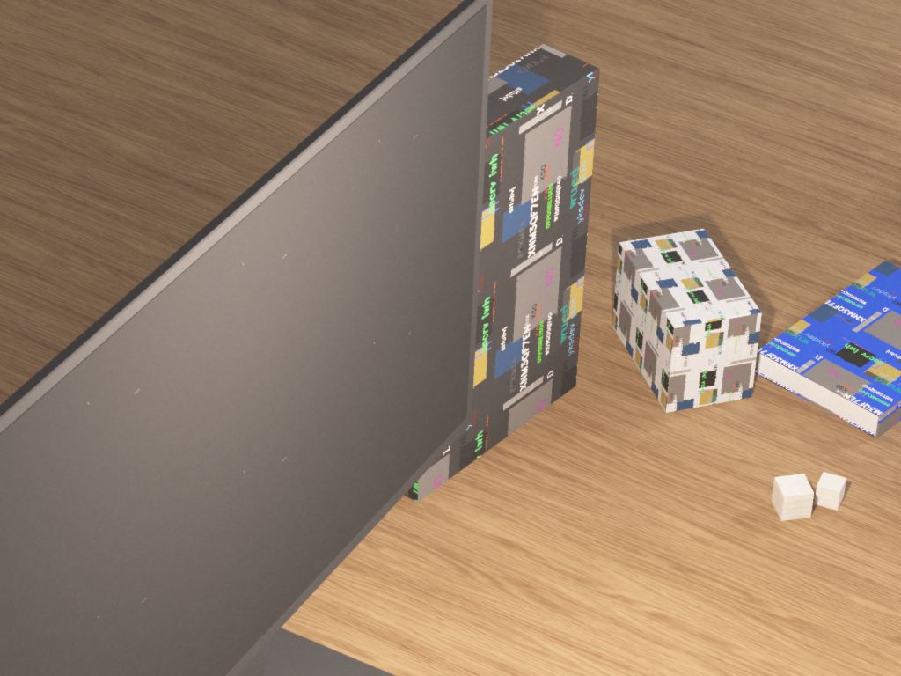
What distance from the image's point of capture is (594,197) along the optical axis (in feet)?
8.452

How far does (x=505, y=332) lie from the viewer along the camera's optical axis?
88.27 inches

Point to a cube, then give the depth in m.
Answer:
[830, 490], 2.247 m

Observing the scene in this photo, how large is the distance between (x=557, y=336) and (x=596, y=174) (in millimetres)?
331

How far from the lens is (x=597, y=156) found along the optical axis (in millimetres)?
2628

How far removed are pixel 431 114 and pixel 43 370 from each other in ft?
1.355

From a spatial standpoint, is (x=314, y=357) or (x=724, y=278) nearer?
(x=314, y=357)

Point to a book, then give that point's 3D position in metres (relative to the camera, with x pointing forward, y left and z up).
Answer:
(846, 353), at (2.376, -0.309, -0.012)

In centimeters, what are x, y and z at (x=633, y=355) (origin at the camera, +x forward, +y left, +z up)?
(239.0, -14.4, -1.3)

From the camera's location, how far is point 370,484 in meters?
2.052

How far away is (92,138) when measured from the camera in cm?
262.2

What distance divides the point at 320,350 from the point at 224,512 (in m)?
0.123

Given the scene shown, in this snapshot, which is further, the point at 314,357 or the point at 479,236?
the point at 479,236

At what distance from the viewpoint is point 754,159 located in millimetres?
2632

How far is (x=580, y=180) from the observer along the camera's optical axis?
7.336ft

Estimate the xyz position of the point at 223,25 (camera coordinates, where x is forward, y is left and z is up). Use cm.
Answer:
(278.0, 20.7, 28.5)

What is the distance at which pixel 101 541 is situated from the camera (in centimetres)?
173.2

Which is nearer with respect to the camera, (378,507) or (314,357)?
(314,357)

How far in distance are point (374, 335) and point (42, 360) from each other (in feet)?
1.555
